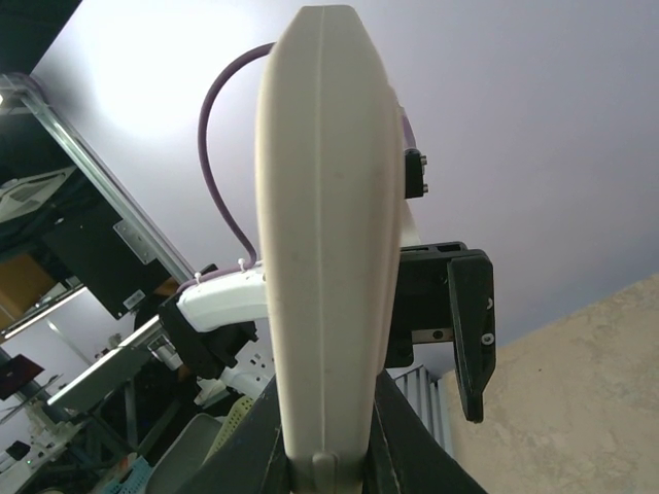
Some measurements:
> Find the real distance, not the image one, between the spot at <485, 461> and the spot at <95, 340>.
397.0 cm
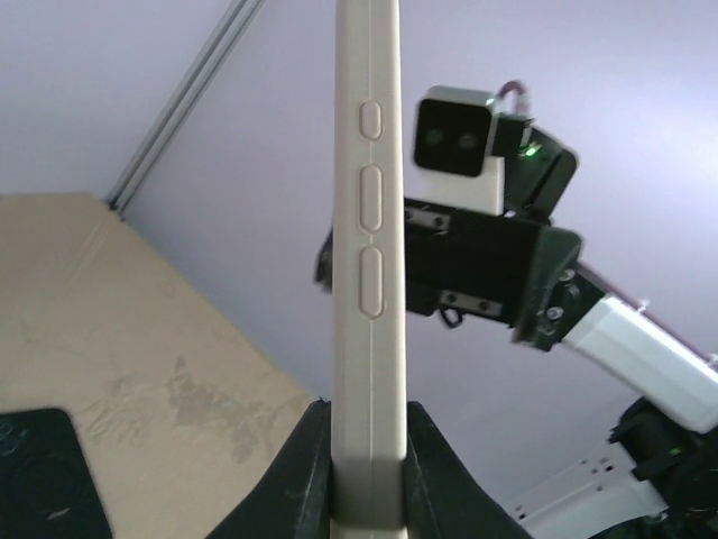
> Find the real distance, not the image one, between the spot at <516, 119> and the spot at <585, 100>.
53.0 cm
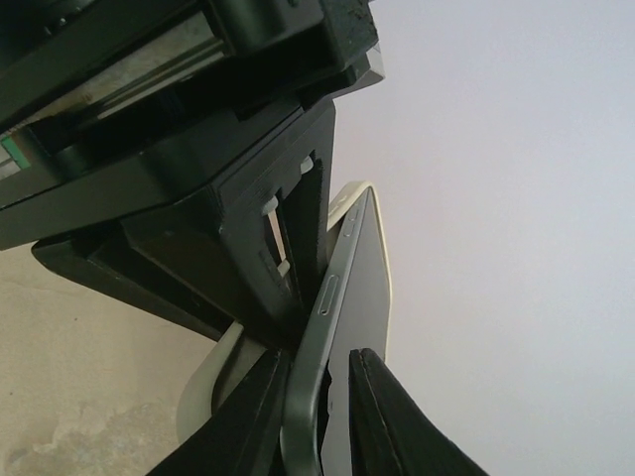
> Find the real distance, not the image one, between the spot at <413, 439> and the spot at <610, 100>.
48.6 cm
